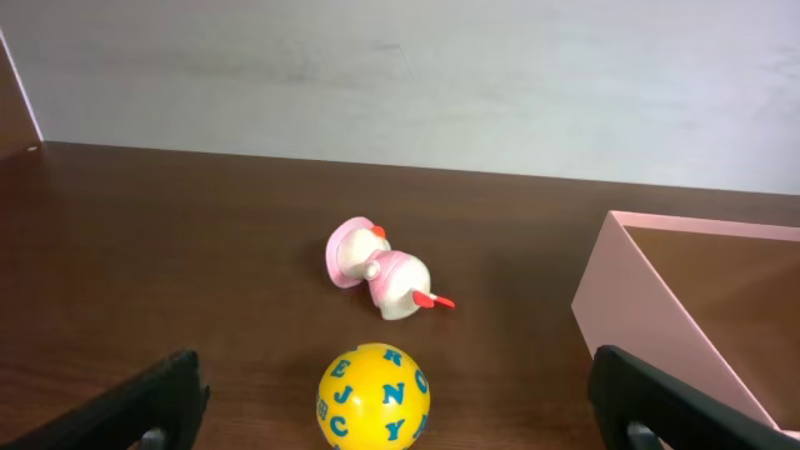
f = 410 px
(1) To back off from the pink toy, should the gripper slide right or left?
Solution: Right
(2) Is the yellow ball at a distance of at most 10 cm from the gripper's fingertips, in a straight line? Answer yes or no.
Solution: No
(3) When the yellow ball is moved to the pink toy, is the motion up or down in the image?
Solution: Up
